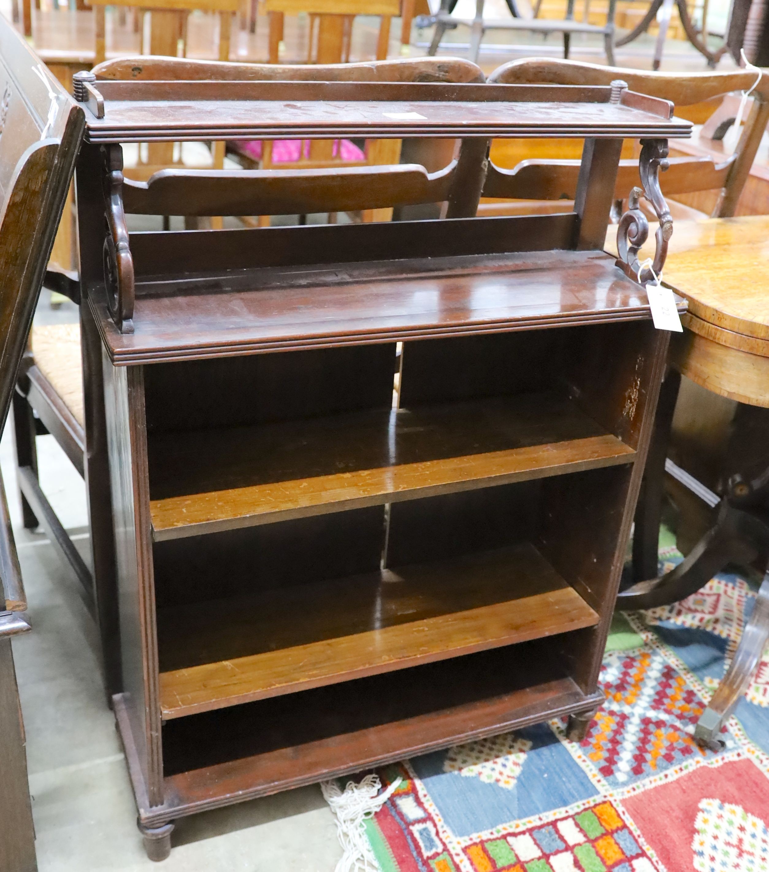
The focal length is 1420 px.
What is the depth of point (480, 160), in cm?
217.6
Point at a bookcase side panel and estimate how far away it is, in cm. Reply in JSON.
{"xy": [134, 567], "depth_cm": 181.2}
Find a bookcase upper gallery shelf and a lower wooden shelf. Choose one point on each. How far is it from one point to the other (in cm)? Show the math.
Bookcase upper gallery shelf: pixel (369, 112), depth ≈ 177.2 cm
Lower wooden shelf: pixel (356, 724), depth ≈ 209.0 cm
Difference in the image plane ≈ 83.1 cm
Depth difference = 209.0 - 177.2 = 31.8 cm
Total distance = √(difference in the image plane² + depth difference²) = √(83.1² + 31.8²) = 89.0 cm
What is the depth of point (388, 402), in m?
2.078
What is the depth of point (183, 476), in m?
1.848
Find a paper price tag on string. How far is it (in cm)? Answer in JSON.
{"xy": [661, 303], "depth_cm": 187.4}
